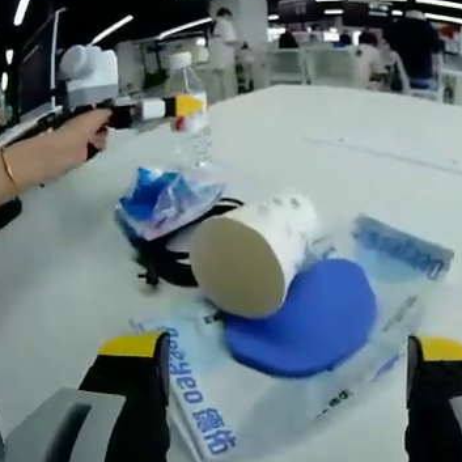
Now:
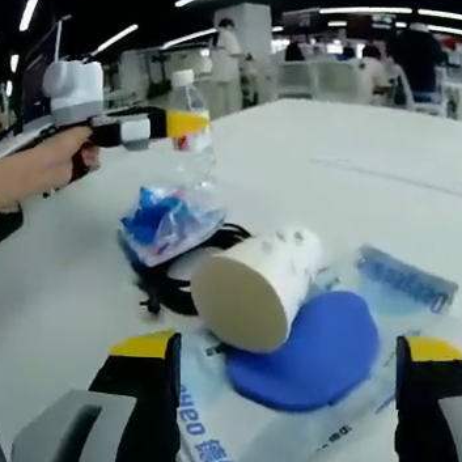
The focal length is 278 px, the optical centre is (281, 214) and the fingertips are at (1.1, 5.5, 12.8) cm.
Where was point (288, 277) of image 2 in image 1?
[285, 237]
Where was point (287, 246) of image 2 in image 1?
[283, 210]
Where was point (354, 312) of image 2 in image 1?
[350, 278]
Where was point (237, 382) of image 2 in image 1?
[235, 349]
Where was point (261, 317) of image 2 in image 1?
[258, 281]
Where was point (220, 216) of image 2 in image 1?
[217, 191]
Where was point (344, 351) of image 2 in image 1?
[342, 317]
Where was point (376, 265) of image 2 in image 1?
[372, 234]
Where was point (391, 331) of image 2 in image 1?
[389, 298]
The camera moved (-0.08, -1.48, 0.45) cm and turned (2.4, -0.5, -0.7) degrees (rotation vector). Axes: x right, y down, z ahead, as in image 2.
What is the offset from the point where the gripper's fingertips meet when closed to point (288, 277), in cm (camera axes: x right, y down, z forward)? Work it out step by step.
Match in image 1: (285, 237)
Lens distortion: small
Corrected for the turn = (285, 237) rotated by (-2.4, 0.5, 0.7) degrees = (287, 249)
Parallax in y = 249 - 277 = -28 px
Pixels from centre = 249 - 214 = 35 px
Depth = (focal length * move down - pixels from centre * move ahead) / parallax = (278 * (-1.48) - 35 * 0.45) / (-28) = (-411.44 - 15.75) / (-28) = -427.19 / (-28) = 15.3 cm
Right of the camera = (x - centre x) * depth / focal length = (288 - 281) * 15.3 / 278 = 0.4 cm
Down from the camera = (y - centre y) * depth / focal length = (277 - 214) * 15.3 / 278 = 3.5 cm
From the fingertips = (right, down, depth) - fingertips = (0.4, 3.5, 15.3) - (1.1, 5.5, 12.8) = (-0.7, -2.0, 2.5) cm
If I closed now, would that point be between the fingertips? no
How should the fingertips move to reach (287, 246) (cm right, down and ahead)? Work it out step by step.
Match in image 1: (283, 210)
Lens distortion: small
Corrected for the turn = (283, 210) rotated by (-2.4, 0.5, 0.7) degrees = (285, 222)
Parallax in y = 222 - 246 = -24 px
Pixels from centre = 222 - 214 = 8 px
Depth = (focal length * move down - pixels from centre * move ahead) / parallax = (278 * (-1.48) - 8 * 0.45) / (-24) = (-411.44 - 3.6) / (-24) = -415.04 / (-24) = 17.3 cm
Right of the camera = (x - centre x) * depth / focal length = (287 - 281) * 17.3 / 278 = 0.4 cm
Down from the camera = (y - centre y) * depth / focal length = (246 - 214) * 17.3 / 278 = 2.0 cm
From the fingertips = (right, down, depth) - fingertips = (0.4, 2.0, 17.3) - (1.1, 5.5, 12.8) = (-0.7, -3.5, 4.5) cm
If I closed now, would that point be between the fingertips? no
